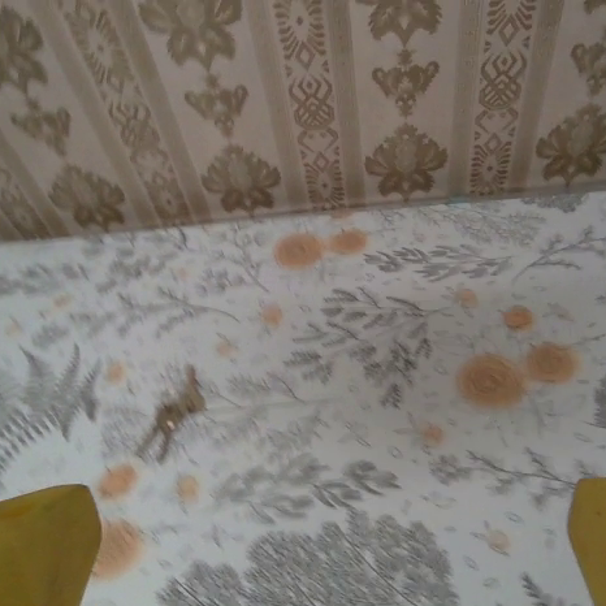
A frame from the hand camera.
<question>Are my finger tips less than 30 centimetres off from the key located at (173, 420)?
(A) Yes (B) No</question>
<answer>(A)</answer>
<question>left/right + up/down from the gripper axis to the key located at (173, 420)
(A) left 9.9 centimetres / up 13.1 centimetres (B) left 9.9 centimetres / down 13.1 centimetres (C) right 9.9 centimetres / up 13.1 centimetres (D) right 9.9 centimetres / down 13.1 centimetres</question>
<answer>(B)</answer>
